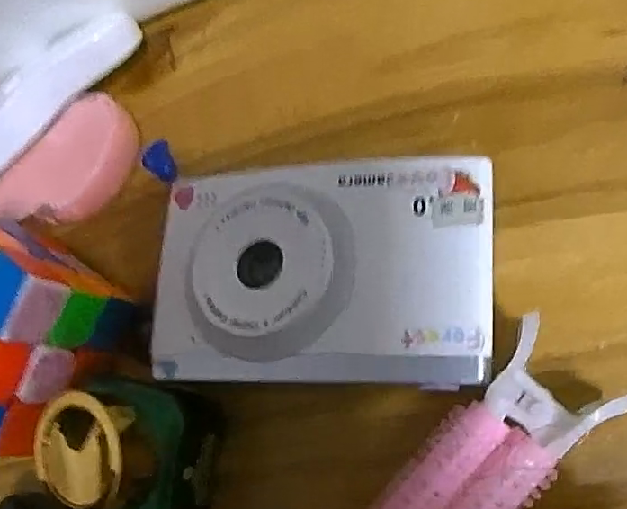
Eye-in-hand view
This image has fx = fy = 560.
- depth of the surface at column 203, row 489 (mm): 142
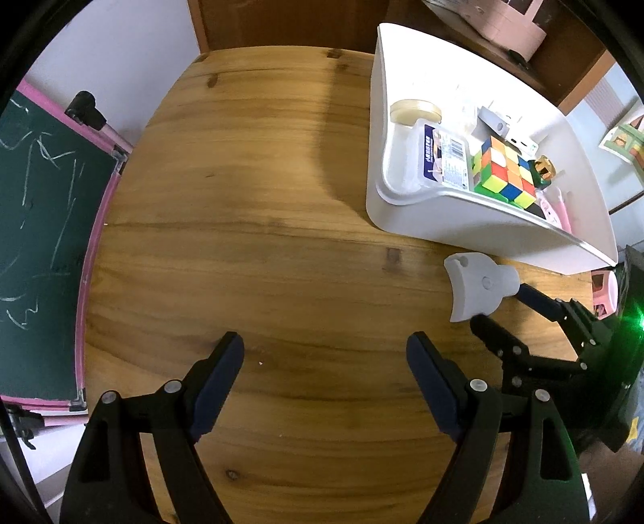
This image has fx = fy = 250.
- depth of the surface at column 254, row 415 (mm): 158
